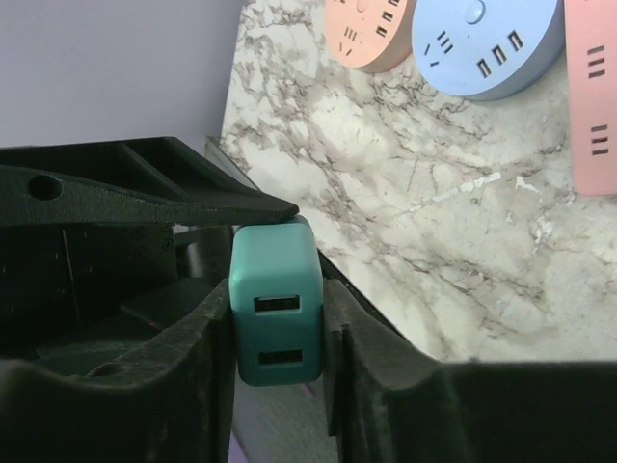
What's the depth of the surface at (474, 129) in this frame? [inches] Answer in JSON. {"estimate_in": 12.6}
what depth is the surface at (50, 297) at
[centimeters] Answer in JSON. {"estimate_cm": 16.0}
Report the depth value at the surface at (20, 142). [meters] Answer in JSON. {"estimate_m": 0.577}
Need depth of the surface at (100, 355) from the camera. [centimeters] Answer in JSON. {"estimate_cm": 14.4}
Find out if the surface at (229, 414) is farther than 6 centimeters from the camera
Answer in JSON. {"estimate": true}
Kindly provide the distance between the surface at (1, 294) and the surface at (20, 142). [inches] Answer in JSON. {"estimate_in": 21.4}
